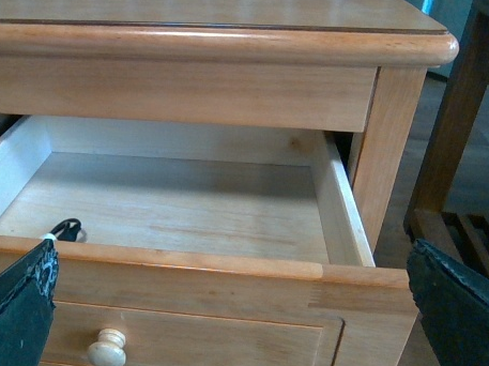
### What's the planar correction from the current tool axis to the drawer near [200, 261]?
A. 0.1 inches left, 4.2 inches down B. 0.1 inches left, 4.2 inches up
A

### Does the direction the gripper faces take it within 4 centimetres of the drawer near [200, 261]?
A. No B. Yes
A

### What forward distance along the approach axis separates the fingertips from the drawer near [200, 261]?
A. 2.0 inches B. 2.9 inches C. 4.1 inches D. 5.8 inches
C

